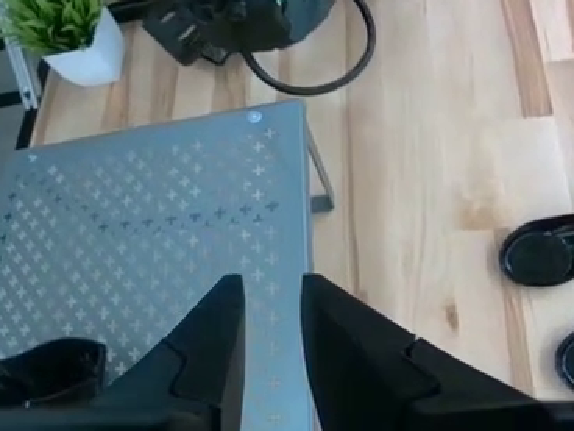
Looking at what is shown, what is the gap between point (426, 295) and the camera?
401 millimetres

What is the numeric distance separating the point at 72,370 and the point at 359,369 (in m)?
0.223

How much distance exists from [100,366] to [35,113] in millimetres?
454

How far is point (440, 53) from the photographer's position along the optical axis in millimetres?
484

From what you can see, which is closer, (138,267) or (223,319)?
(223,319)

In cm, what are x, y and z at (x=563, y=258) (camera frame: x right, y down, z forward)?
(19.4, 3.0, 37.8)

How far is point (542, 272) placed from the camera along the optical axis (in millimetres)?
380

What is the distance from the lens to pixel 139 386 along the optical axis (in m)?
0.060

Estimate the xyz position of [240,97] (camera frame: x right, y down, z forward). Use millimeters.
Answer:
(-49, -121, 519)

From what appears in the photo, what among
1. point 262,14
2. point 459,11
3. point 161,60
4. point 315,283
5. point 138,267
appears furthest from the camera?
point 161,60

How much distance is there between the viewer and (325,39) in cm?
52.3

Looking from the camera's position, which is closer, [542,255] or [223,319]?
[223,319]

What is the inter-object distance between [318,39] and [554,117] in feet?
0.752

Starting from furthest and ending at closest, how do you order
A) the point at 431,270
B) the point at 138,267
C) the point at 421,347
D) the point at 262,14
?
1. the point at 431,270
2. the point at 262,14
3. the point at 138,267
4. the point at 421,347

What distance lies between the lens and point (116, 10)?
23.66 inches

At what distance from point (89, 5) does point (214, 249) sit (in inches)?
13.43

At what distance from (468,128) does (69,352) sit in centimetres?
36.1

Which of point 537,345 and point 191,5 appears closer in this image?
point 191,5

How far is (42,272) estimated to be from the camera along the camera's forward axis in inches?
12.10

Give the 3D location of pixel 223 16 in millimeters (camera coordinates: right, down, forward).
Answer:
(-42, -131, 329)

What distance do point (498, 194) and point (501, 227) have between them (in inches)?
1.10

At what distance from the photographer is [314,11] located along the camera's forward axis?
1.342 ft

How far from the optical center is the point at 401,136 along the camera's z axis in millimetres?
460
